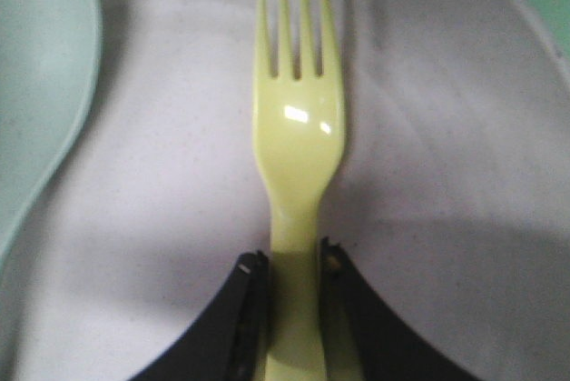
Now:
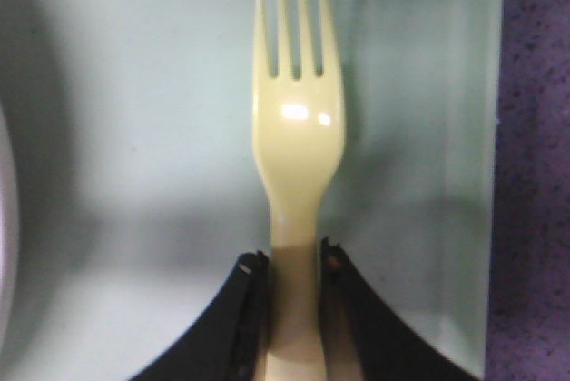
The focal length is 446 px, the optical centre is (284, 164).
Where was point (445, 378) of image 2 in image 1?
on the gripper
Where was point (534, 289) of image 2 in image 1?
out of view
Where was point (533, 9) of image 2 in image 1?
out of view
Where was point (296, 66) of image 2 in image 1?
moved
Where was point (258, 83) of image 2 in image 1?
moved
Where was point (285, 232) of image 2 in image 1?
moved
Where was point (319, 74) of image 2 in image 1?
moved
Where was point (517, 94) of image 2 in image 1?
out of view
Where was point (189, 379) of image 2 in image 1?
on the gripper
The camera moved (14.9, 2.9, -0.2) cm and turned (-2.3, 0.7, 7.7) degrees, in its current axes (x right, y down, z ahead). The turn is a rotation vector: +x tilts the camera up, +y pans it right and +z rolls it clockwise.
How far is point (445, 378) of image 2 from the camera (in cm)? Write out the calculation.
In image 1: it moves with the camera, so can't triangulate
Estimated depth: about 6.2 cm
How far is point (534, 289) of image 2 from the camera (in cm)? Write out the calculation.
In image 1: out of view, so can't triangulate
Estimated depth: about 13.7 cm
